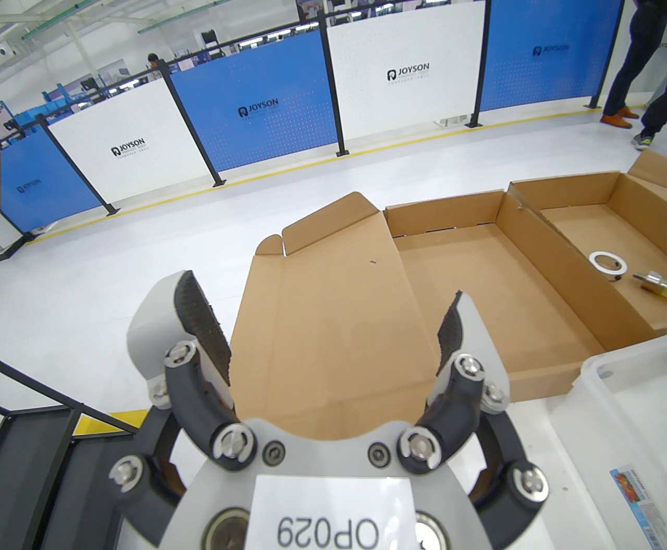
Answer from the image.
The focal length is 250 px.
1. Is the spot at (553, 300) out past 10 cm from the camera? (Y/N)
Y
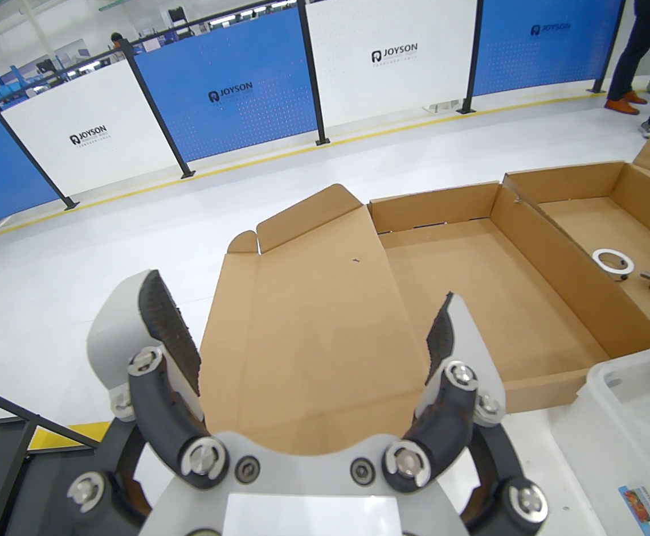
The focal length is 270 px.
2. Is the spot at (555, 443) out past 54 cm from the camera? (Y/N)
N
